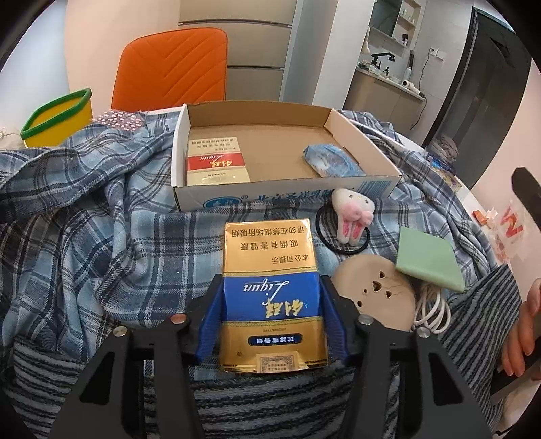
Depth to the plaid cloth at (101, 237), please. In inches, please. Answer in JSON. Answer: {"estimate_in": 5.3}
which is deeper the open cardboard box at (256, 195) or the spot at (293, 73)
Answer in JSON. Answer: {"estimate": "spot at (293, 73)"}
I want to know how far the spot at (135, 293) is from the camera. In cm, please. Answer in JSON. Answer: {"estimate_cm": 11.8}
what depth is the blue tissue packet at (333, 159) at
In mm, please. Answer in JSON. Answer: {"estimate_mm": 218}
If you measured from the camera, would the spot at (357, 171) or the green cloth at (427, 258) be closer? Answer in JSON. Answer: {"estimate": "green cloth at (427, 258)"}
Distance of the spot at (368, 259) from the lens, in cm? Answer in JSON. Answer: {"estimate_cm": 15.4}
